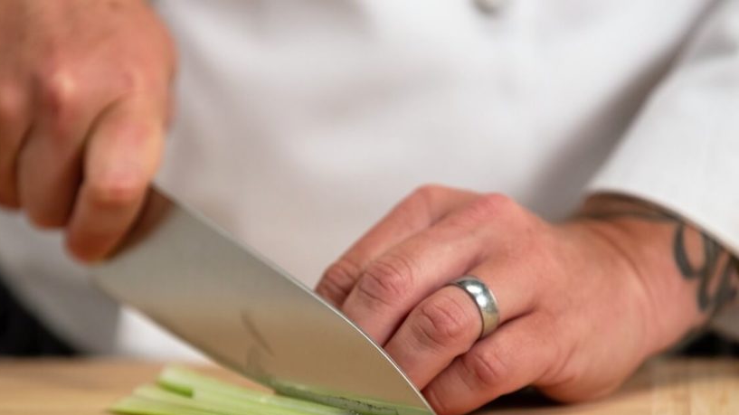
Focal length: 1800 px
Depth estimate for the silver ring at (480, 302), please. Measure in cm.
63.4 cm
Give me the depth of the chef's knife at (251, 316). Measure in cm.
68.6 cm
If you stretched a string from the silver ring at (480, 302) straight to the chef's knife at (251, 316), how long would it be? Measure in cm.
9.7 cm
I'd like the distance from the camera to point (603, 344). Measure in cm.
67.3 cm
